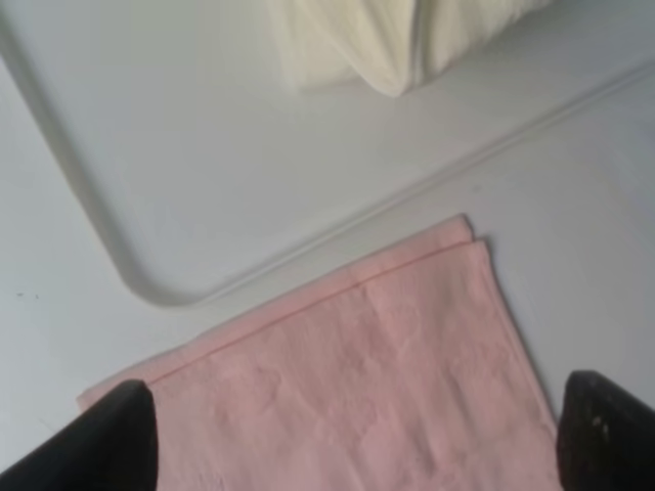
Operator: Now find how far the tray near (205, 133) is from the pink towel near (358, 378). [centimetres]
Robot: That's roughly 16.8 cm.
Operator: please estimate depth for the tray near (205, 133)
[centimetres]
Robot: The depth is 35.8 cm.
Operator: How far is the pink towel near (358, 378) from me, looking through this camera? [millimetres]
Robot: 363 mm, roughly.
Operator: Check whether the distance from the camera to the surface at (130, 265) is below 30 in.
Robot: yes
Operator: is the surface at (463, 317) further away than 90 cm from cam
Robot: no
